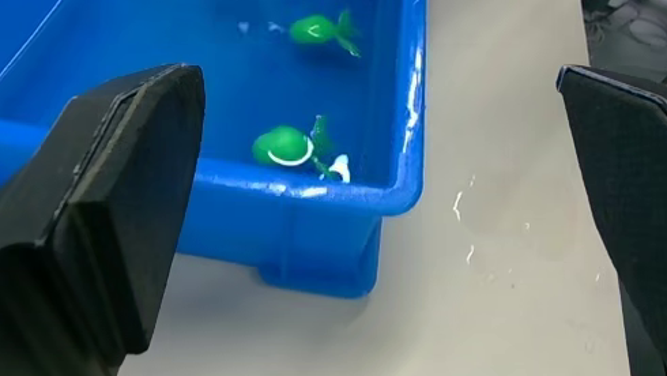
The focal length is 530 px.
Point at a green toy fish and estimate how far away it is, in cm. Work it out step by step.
Location: (313, 30)
Edges: (290, 34), (358, 34)
Span in pixels = 358 - 290 = 68 px
Actual span ~ 3.5 cm
Distance = focal length * actual span / span in pixels = 530 * 3.5 / 68 = 27.3 cm
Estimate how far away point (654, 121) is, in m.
0.07
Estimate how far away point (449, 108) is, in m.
0.27
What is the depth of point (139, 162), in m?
0.07
